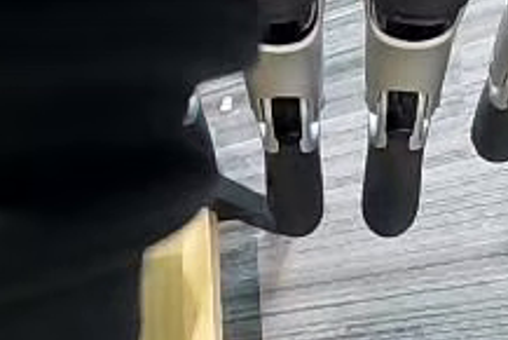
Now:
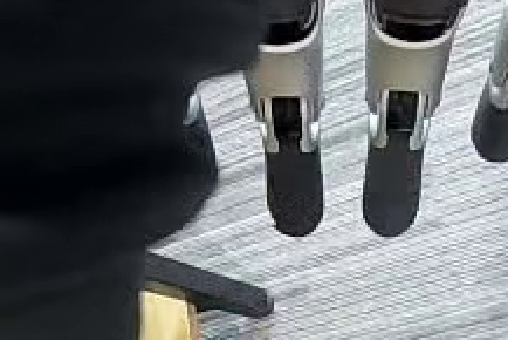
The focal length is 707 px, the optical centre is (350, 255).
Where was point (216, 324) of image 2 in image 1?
[235, 237]
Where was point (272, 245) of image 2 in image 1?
hidden
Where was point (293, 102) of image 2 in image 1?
on the gripper
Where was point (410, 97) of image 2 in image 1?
on the gripper
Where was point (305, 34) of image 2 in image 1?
on the gripper
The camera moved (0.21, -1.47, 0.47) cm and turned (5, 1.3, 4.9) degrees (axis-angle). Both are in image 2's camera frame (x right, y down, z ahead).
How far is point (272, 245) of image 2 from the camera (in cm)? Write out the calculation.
Match in image 1: hidden, so can't triangulate
Depth ≈ 68.5 cm
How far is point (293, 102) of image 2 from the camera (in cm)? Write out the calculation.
Match in image 1: it moves with the camera, so can't triangulate
Depth ≈ 13.7 cm
